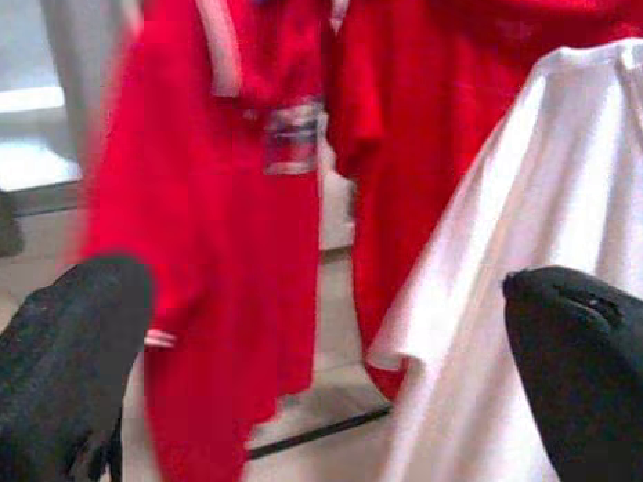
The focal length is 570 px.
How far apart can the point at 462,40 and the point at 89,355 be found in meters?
0.557

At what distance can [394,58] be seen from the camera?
1.942 ft

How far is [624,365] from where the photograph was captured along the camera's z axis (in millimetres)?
74

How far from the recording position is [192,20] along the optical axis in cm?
40.8

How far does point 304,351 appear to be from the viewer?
0.722 meters

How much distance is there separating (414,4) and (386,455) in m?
0.418

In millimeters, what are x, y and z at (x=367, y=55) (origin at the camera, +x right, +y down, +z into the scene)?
(47, -196, 601)

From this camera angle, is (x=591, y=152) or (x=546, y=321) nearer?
(x=546, y=321)

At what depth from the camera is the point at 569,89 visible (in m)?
0.380

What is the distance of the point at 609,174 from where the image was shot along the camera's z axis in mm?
368

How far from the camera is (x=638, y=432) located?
0.234 feet

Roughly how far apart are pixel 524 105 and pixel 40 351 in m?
0.391

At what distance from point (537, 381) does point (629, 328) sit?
2.0 cm

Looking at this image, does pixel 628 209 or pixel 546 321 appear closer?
pixel 546 321

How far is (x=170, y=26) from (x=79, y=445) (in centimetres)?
38.4

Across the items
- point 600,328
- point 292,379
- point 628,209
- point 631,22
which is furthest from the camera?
point 292,379

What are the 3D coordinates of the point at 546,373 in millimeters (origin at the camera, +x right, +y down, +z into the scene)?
(35, 21, 90)

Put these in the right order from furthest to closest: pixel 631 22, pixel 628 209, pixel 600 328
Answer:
pixel 631 22 > pixel 628 209 > pixel 600 328

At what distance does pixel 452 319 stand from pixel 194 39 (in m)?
0.281

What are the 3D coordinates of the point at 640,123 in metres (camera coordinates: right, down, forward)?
(0.194, -0.072, 0.356)

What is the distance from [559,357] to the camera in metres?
0.087

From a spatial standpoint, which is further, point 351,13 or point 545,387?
point 351,13

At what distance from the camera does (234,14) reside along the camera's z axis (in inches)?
16.70
